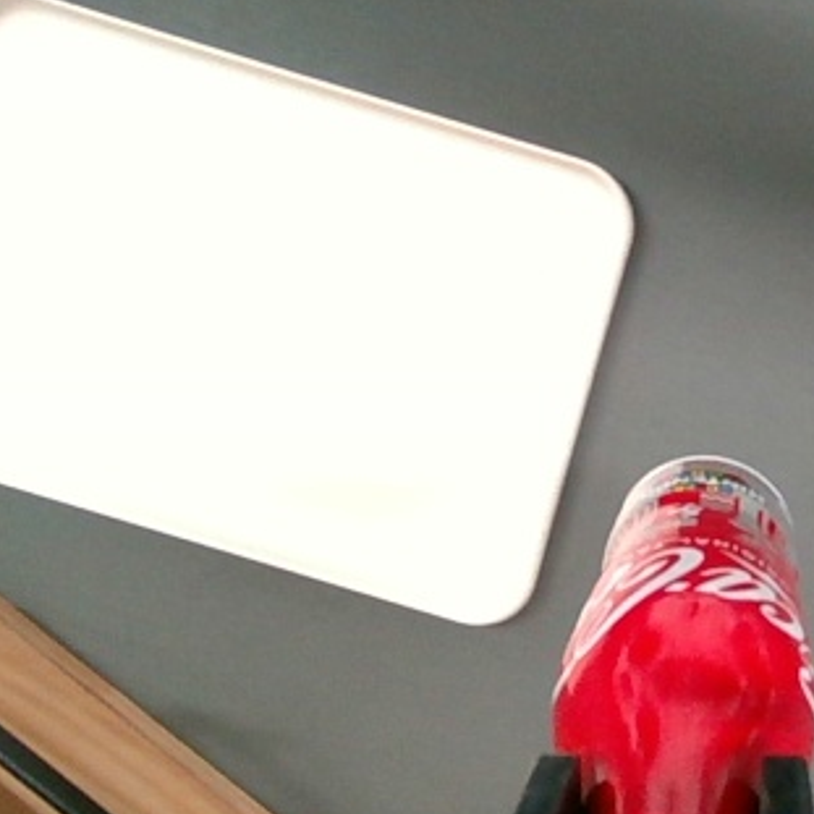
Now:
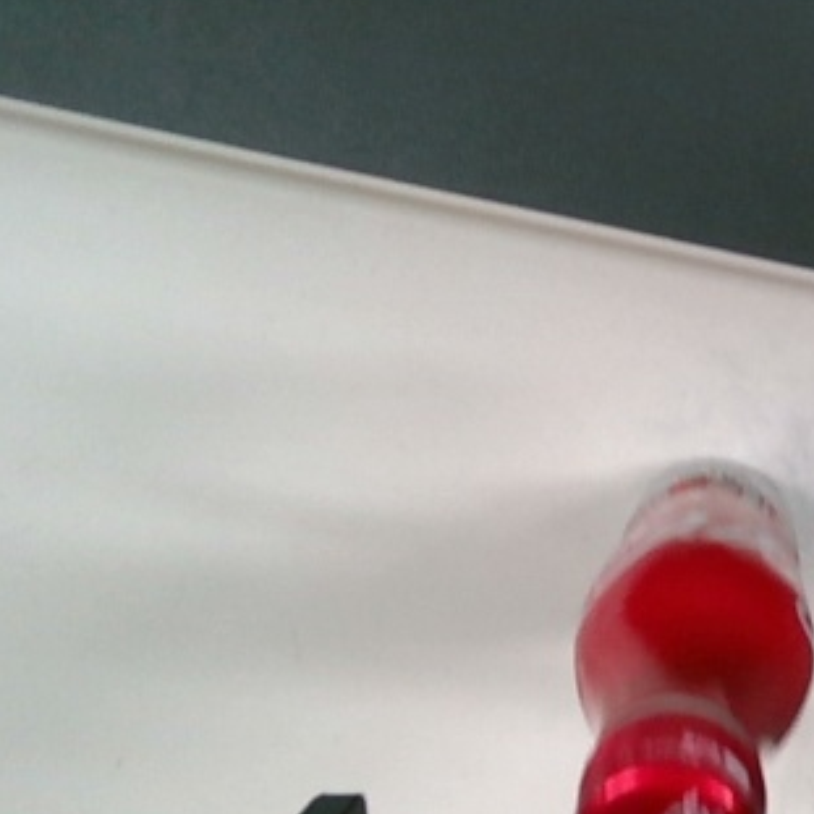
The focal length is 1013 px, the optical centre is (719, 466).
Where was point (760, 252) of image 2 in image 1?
[531, 141]
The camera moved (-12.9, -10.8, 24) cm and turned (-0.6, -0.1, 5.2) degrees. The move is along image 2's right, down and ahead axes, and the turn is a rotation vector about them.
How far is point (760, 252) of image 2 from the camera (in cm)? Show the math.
Match in image 1: (531, 141)
Lens distortion: small
Corrected for the turn = (531, 141) rotated by (0.6, 0.1, -5.2) degrees = (503, 148)
Parallax in x = 503 - 760 = -257 px
Pixels from centre = 503 - 719 = -216 px
Depth = (focal length · move right - pixels from centre · move ahead) / parallax = (1013 · (-12.9) - (-216) · 24) / (-257) = (-13067.7 - (-5184)) / (-257) = -7883.7 / (-257) = 30.7 cm
